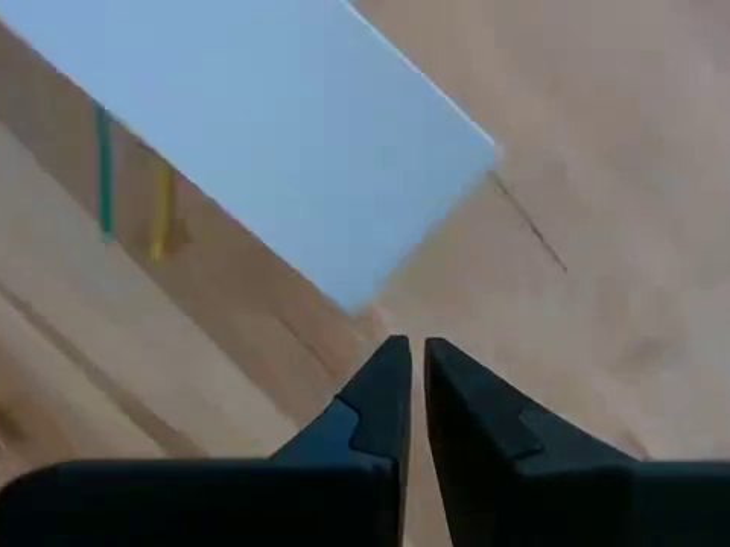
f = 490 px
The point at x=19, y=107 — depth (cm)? Roughly 15.6 centimetres.
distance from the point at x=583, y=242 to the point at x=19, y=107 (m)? Approximately 0.185 metres.
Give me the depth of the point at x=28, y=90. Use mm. Roughly 155 millimetres.
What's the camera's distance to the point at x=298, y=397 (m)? Approximately 0.173 metres.
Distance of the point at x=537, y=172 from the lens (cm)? Roughly 15.4 centimetres.
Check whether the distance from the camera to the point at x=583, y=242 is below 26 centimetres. yes
